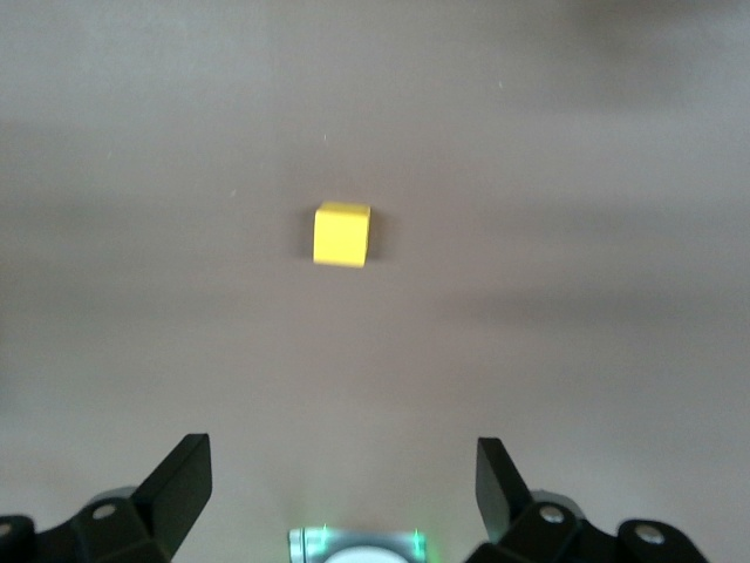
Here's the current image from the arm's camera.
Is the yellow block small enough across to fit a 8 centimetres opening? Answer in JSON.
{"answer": true}
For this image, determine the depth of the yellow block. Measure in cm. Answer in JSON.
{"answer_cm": 42.5}
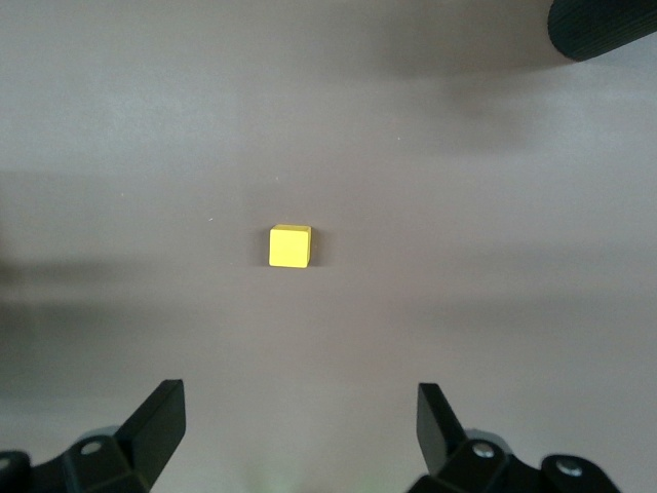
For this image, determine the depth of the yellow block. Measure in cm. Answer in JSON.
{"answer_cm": 51.7}
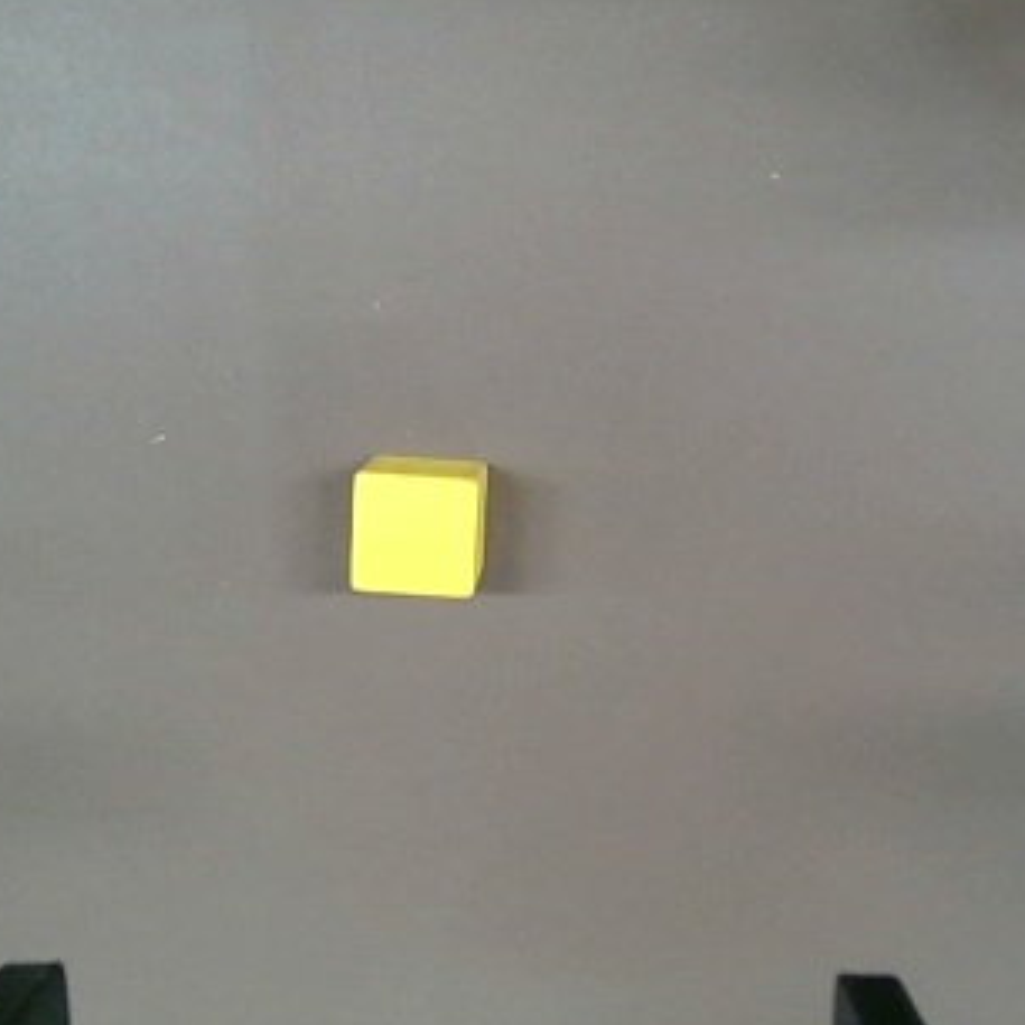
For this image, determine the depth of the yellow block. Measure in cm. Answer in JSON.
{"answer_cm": 51.5}
